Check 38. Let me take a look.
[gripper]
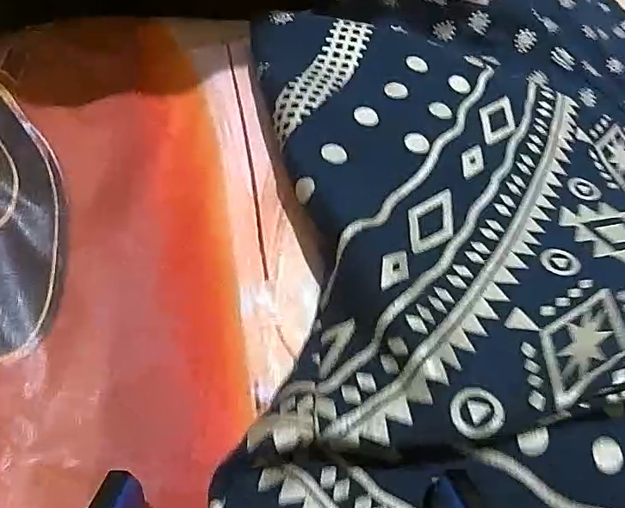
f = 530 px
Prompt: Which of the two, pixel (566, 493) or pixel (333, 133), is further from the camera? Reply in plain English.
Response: The more distant is pixel (333, 133).

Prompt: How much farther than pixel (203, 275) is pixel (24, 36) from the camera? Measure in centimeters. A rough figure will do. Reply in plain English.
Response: That's about 5 cm.

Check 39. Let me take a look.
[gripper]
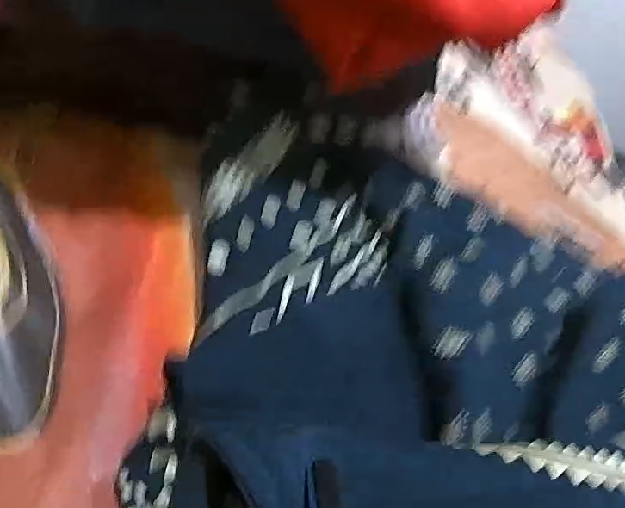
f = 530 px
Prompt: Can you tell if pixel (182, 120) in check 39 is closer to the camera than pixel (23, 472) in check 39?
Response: no

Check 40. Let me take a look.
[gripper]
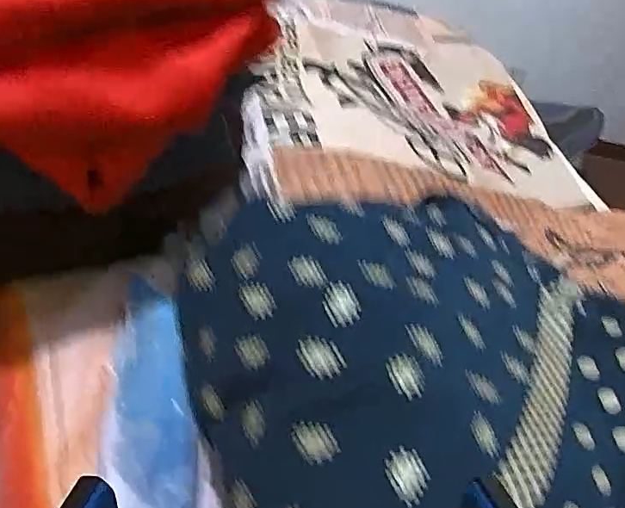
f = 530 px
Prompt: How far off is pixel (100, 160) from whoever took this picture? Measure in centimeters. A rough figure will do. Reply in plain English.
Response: The camera is 23 cm from pixel (100, 160).

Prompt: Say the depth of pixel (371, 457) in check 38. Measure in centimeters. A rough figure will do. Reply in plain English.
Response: 11 cm.

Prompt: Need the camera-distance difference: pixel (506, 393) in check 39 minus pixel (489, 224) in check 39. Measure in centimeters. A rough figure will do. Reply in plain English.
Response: Around -6 cm, I think.

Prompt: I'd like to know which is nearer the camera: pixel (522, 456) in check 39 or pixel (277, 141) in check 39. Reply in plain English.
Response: Looks like pixel (522, 456) in check 39.

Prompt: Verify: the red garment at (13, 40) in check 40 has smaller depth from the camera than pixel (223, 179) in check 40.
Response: yes

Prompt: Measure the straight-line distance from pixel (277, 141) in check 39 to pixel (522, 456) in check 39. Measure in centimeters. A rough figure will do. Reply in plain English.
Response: I get 18 cm.

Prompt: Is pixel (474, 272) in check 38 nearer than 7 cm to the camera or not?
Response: no

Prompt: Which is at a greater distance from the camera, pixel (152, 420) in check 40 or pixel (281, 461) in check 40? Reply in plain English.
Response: Pixel (152, 420) in check 40 is further away.

